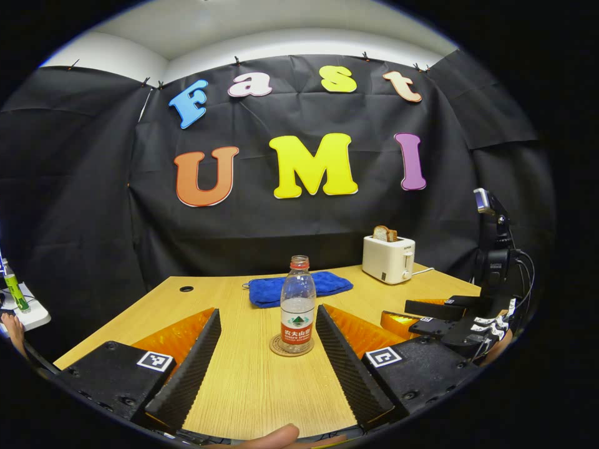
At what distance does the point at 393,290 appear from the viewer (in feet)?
1.771

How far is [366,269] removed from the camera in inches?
27.97

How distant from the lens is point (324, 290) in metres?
0.554

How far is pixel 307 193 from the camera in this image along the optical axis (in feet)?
2.455

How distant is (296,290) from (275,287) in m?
0.303

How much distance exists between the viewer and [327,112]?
0.740 m

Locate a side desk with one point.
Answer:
(30, 312)

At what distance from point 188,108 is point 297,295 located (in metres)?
1.037

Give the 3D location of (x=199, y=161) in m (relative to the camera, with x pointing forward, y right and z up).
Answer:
(0.714, -0.410, 0.304)

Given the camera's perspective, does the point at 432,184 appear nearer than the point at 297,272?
No

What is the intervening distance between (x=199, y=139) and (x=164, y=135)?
0.669 ft

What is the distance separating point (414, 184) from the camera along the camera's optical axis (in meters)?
0.742

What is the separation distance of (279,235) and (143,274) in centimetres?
64.6

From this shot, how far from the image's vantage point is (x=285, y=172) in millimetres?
736

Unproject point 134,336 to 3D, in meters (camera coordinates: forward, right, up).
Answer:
(0.256, -0.358, -0.294)

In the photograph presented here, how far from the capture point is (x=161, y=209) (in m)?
0.673

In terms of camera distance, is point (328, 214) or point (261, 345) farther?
point (328, 214)

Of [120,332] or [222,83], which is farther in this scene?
[222,83]
